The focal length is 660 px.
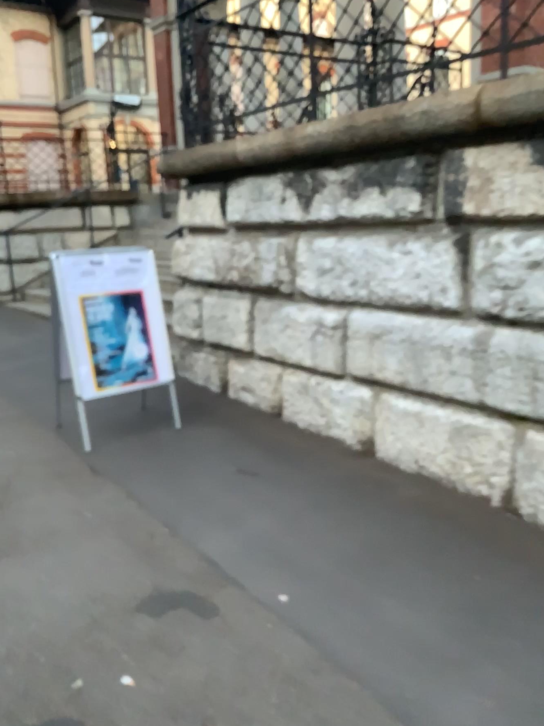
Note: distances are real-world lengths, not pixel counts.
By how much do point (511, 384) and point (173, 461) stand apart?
1.88 meters

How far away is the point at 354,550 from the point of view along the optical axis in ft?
9.14

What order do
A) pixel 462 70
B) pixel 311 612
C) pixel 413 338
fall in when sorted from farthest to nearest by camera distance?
pixel 413 338 > pixel 462 70 > pixel 311 612

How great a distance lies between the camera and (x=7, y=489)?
347cm

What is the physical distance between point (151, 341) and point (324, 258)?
1217 mm

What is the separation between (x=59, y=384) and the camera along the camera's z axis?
4.35 m

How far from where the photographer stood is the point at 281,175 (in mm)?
4294

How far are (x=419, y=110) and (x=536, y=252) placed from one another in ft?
2.92

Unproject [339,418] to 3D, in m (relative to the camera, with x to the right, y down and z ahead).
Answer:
(0.40, 0.33, 3.96)

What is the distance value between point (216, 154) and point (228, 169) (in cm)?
13

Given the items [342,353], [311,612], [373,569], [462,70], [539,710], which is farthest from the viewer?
[342,353]

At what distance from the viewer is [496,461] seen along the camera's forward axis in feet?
10.3

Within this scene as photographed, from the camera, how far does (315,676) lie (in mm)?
2083

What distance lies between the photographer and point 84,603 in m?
2.48

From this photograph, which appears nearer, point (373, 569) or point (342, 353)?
point (373, 569)

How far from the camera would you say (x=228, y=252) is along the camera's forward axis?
4.86m

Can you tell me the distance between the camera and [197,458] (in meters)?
3.83

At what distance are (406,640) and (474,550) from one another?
0.68 meters

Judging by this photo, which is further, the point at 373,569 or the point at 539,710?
the point at 373,569

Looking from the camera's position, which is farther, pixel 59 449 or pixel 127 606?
pixel 59 449

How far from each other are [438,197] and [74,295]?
2185mm

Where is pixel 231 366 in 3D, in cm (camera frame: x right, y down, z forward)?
(-29, 2, 488)

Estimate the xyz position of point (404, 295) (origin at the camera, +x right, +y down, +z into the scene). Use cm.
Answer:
(69, -36, 349)
